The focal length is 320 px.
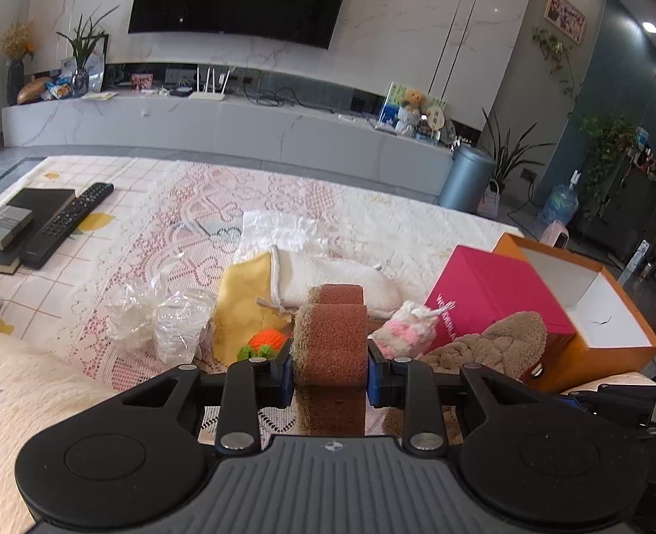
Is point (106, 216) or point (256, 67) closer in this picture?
point (106, 216)

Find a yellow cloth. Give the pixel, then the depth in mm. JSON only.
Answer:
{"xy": [241, 301], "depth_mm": 305}

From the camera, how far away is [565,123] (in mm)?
1841

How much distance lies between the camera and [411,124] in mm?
1753

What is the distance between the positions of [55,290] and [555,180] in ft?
9.895

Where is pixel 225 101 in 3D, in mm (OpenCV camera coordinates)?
(-543, -869, 1491)

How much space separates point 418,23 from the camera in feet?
4.790

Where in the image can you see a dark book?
[33, 206]

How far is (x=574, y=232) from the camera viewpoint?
2261 millimetres

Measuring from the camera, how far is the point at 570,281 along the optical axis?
0.461 meters

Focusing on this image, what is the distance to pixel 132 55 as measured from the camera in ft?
4.561

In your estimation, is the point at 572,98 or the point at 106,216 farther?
the point at 572,98

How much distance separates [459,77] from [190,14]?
1662 mm

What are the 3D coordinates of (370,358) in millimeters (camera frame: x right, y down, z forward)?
(16, 35, 121)

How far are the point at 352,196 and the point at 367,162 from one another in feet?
4.106

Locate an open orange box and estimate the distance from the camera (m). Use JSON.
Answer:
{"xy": [591, 310], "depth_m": 0.463}

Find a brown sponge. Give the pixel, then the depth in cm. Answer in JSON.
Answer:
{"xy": [332, 340], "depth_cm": 12.5}

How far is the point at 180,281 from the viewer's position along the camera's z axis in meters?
0.340

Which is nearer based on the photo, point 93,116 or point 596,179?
point 93,116

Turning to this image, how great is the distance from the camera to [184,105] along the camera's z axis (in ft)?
4.760

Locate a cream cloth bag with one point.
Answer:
(332, 279)

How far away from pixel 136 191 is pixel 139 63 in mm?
1717

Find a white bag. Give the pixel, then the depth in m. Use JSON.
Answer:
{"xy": [280, 232], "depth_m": 0.405}
